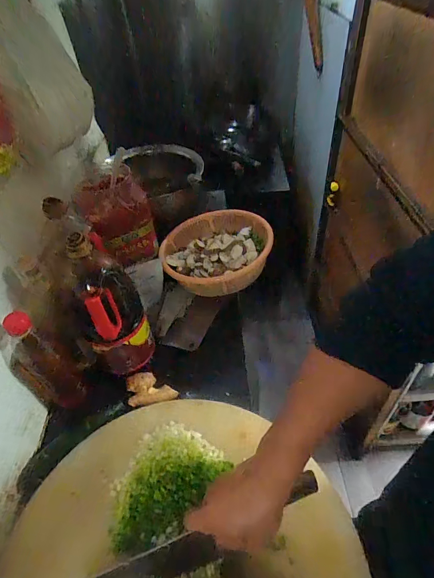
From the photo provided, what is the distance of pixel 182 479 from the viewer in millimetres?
471

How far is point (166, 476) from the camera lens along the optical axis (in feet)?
1.555

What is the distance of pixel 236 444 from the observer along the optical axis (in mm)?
523

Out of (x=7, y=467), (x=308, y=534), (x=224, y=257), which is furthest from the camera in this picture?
(x=224, y=257)

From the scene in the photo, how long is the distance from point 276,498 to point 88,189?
2.014ft

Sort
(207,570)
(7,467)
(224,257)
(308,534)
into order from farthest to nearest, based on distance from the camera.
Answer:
(224,257) → (7,467) → (308,534) → (207,570)

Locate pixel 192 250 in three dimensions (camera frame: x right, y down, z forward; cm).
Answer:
(-5.3, -8.4, 76.2)

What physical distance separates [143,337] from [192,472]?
24.4cm

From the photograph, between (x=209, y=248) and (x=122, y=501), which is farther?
(x=209, y=248)

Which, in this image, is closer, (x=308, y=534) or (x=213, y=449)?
(x=308, y=534)

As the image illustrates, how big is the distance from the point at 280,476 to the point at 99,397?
36.3 centimetres

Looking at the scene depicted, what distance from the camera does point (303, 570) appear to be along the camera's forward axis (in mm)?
423

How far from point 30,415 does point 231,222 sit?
0.567 meters

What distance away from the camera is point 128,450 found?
53.3 centimetres

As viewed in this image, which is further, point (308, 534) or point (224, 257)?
point (224, 257)

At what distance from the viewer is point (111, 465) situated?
0.519 meters

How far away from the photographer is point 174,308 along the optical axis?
2.383ft

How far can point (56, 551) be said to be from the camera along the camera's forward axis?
45.0 centimetres

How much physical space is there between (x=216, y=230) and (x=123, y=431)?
50.3 centimetres

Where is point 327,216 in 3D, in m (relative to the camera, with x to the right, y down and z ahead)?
(0.387, -0.255, 1.225)

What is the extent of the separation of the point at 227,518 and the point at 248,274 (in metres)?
0.430

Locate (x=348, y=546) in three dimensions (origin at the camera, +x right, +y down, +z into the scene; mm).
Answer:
(166, 325, 440)

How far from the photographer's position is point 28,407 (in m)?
0.551
